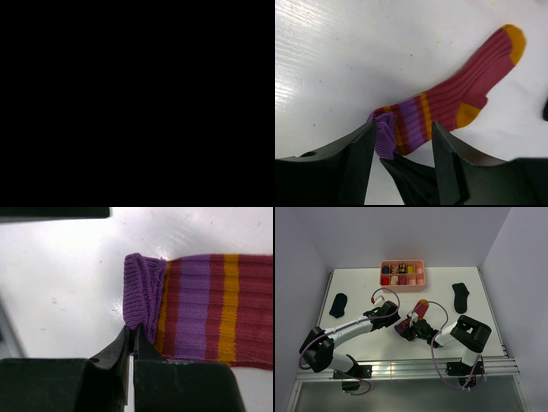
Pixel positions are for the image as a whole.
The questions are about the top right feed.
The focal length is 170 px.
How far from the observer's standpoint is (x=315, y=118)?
0.190 m

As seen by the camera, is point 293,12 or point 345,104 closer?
point 293,12

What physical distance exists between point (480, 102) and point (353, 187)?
0.244m

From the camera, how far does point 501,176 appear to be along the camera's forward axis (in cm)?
4.1

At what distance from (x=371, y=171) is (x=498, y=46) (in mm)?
271

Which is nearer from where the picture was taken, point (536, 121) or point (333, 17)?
point (333, 17)

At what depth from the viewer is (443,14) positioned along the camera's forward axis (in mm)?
221

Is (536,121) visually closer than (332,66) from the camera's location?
No

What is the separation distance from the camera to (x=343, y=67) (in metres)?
0.188

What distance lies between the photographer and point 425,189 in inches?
7.19

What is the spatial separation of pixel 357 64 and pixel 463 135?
8.43 inches

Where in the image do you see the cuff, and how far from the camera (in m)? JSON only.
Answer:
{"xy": [386, 135], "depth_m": 0.205}

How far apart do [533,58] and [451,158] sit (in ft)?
1.159

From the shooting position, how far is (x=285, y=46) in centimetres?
16.0

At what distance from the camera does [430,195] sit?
17.5 centimetres

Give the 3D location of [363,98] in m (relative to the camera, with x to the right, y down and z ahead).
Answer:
(-0.059, -0.005, 0.207)

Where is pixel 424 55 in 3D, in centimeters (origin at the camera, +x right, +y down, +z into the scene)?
(1.7, -6.2, 22.6)

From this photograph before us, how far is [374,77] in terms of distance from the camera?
0.206m
